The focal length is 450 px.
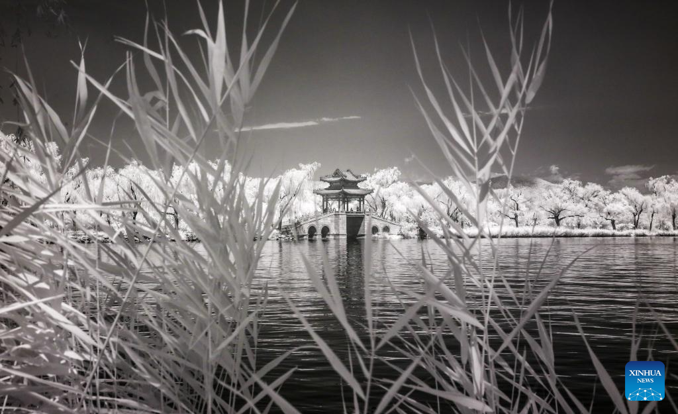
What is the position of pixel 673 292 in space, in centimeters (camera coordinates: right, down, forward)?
(883, 226, 1179)

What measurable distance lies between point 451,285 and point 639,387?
10216 mm

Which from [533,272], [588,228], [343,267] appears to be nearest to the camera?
[533,272]

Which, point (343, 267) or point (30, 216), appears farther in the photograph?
point (343, 267)

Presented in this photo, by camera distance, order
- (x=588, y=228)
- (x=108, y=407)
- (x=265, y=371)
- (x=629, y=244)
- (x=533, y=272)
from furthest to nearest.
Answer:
(x=588, y=228)
(x=629, y=244)
(x=533, y=272)
(x=108, y=407)
(x=265, y=371)

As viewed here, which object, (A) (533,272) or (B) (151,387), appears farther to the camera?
(A) (533,272)

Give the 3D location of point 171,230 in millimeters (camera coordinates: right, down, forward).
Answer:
(-471, 67, 1251)

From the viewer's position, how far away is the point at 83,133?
55.2 inches

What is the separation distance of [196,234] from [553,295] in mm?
11901

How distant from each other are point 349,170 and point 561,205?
39.4 meters

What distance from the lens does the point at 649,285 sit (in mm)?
12969

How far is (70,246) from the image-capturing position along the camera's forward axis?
3.69 feet

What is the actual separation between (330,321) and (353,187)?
4663cm

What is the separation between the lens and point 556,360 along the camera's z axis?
20.5 feet

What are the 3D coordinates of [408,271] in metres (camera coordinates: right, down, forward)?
(2.88, 2.67, 18.56)

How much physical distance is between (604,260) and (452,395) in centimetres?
2471

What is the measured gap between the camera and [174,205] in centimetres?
116

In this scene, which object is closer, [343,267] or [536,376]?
[536,376]

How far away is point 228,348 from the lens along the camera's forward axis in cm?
131

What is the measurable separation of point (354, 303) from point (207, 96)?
10.7 m

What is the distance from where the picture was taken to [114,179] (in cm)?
168

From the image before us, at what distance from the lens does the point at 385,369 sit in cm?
583

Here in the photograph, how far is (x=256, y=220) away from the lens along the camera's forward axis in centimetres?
126
